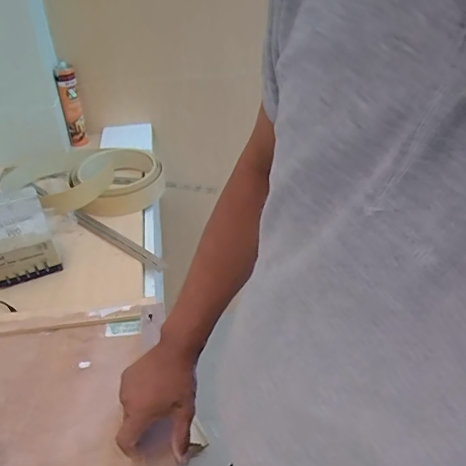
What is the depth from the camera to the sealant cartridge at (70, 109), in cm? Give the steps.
Edge pixels: (61, 61), (82, 146)
Actual size across the view ≈ 24.1 cm
Size in the image = √((82 − 61)² + (146 − 61)²) = 88 px
Focal length ≈ 450 px
Distance = focal length × actual size / size in the image = 450 × 24.1 / 88 = 123.2 cm
